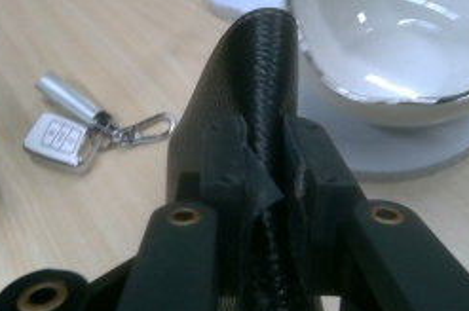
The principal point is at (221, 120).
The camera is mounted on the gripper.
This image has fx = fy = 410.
Could you estimate the x, y, z coordinates of the silver carabiner relative to the camera? I'd like them in cm, and the axes are x right, y up, z backward. -7.0, -1.2, -32.4
Where in 3D space is the fob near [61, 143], relative to the camera? Use the camera axes x right, y up, z backward and give the answer in cm. -12.4, -1.7, -32.0
